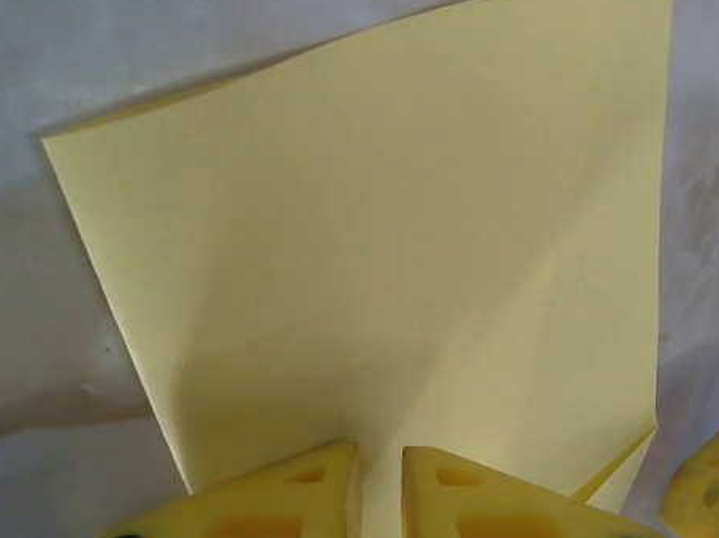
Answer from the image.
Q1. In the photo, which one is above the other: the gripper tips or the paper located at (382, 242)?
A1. The paper located at (382, 242).

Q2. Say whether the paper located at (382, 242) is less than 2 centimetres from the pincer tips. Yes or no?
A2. No.

